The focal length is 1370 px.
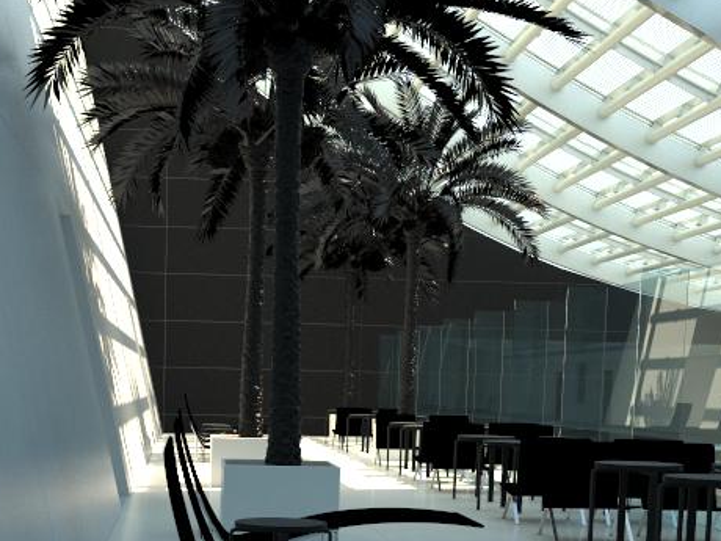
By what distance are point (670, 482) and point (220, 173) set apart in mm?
11431

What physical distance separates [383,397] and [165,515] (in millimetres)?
21207

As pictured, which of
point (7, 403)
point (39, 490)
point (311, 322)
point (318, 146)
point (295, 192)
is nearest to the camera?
point (7, 403)

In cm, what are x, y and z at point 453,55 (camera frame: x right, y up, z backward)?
(86, 197, -1368)

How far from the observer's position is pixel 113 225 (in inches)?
1234

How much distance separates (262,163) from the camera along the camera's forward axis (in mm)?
18125

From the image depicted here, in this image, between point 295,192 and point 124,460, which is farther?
point 124,460

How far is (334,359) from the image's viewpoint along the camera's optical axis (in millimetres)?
37011

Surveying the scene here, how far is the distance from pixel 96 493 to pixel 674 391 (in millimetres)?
6741

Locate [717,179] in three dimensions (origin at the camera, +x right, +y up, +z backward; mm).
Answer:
(6215, 1494, -25363)

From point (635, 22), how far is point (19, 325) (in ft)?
46.8

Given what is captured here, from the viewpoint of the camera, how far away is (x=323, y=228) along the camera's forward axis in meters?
34.3

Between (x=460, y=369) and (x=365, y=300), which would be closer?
(x=460, y=369)

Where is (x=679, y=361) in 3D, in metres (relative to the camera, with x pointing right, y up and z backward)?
(3.39, -0.99, -14.99)

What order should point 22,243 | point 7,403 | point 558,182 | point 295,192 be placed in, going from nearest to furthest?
1. point 7,403
2. point 22,243
3. point 295,192
4. point 558,182

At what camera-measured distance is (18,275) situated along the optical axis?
8.85 metres

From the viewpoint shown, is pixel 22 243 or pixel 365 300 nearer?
pixel 22 243

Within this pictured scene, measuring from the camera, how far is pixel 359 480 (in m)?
19.5

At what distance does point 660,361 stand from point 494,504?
2594mm

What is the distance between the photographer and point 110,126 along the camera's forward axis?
1866 cm

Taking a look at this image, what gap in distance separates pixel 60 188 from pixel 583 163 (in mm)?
16784

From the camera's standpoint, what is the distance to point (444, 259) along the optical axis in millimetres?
37590

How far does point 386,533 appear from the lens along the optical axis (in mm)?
12365
